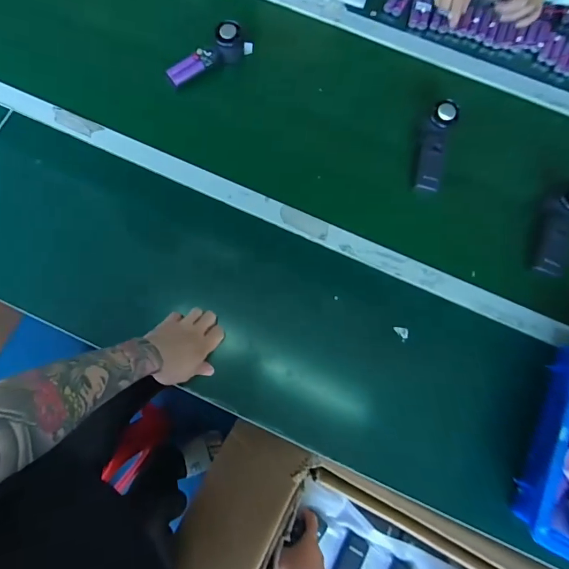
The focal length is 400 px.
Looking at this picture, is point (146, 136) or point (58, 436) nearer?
point (58, 436)

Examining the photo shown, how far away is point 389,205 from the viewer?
74.3cm

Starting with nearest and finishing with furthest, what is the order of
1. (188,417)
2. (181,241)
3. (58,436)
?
(58,436) < (181,241) < (188,417)

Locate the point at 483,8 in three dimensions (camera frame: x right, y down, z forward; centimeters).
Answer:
(38.3, -54.1, 77.4)

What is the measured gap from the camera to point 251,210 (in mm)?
682

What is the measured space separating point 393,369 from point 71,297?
72.5cm

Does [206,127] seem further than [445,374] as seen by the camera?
Yes

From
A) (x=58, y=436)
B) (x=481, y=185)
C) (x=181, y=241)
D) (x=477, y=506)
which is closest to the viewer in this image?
(x=58, y=436)

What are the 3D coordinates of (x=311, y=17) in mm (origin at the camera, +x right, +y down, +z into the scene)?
(54, -553, 788)

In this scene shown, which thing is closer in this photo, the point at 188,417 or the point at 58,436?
the point at 58,436

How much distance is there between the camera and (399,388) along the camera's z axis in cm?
85.1

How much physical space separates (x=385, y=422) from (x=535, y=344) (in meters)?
0.35

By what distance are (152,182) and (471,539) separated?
0.87 metres

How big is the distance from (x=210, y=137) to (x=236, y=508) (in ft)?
2.35

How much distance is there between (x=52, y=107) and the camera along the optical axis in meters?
0.67

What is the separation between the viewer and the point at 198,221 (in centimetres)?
94.8

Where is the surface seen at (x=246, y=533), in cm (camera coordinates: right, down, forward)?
(-6.1, 36.4, 62.8)

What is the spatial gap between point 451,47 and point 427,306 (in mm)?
533

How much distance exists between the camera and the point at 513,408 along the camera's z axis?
0.69 m

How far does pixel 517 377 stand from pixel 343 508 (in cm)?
37.4

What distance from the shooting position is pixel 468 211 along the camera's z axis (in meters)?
0.88

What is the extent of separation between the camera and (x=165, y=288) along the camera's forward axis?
3.254ft

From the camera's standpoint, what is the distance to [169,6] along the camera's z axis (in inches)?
31.23
